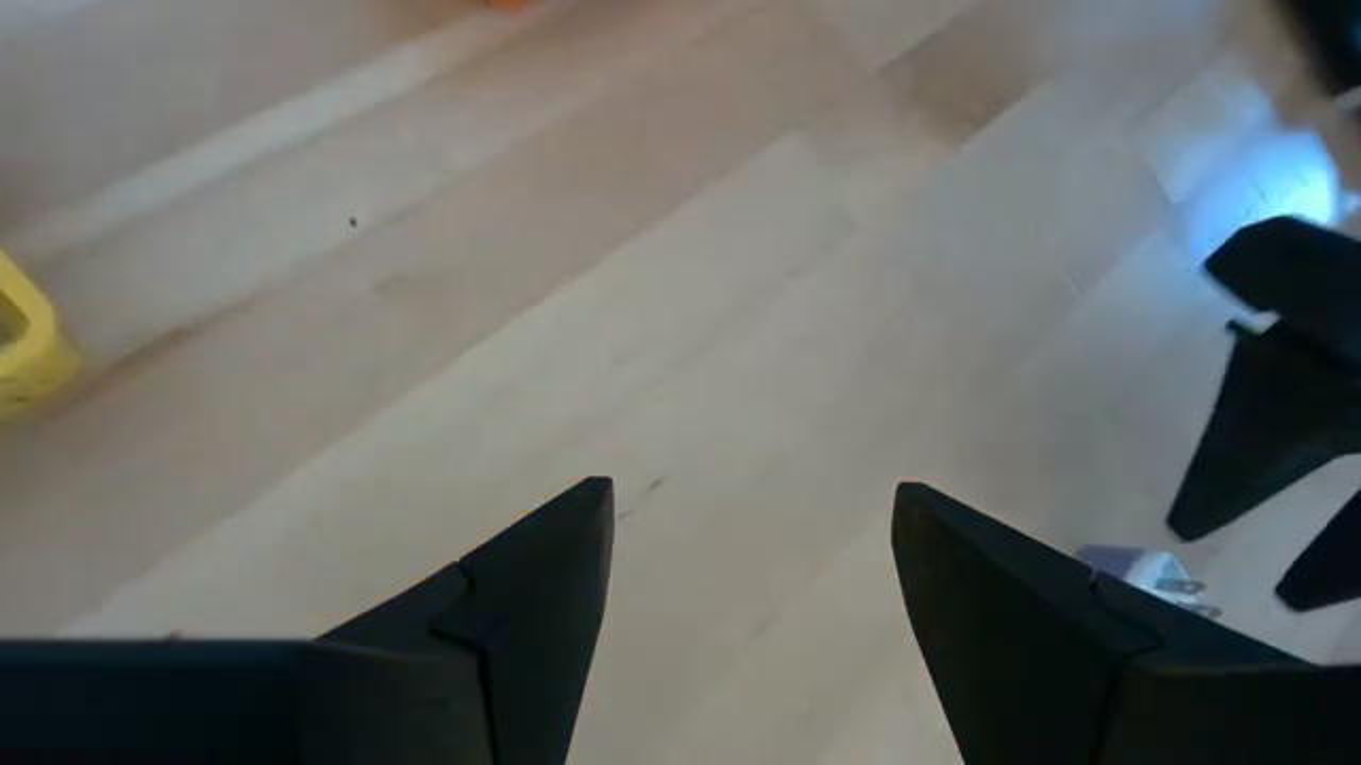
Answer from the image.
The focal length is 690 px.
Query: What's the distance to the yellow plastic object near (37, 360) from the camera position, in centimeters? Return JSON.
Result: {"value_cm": 15.0}
